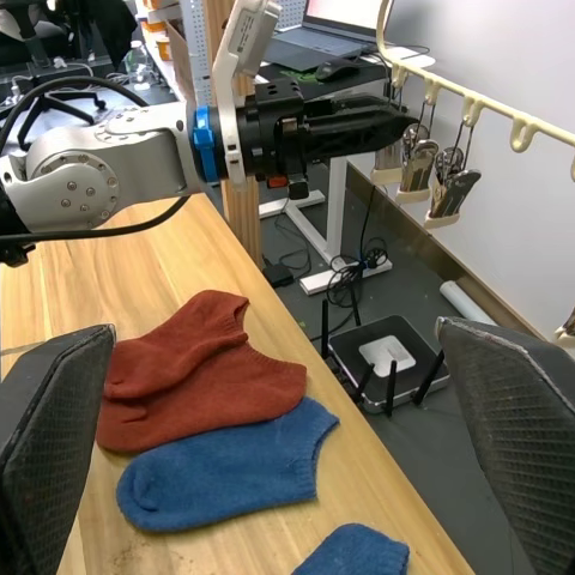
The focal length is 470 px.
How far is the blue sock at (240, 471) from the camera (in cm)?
36.7
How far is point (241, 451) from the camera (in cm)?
37.3
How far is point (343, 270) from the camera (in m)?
1.397
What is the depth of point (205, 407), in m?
0.400
